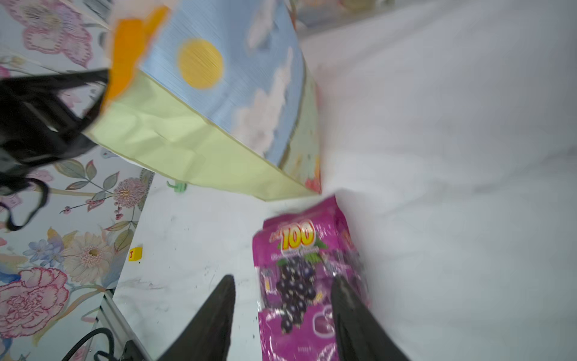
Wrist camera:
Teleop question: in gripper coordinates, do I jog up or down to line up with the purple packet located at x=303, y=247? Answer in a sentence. Shift down.
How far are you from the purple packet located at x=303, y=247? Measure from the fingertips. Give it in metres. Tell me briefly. About 0.167 meters from the purple packet.
